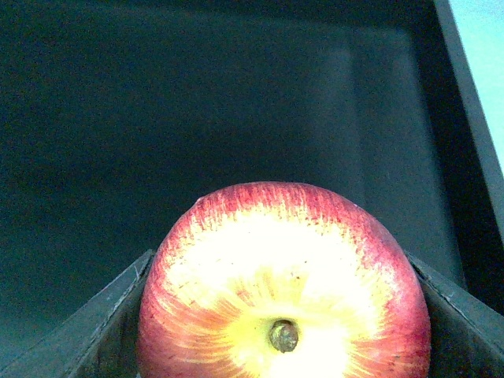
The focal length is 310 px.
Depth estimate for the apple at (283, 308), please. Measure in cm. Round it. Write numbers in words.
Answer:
Seven centimetres
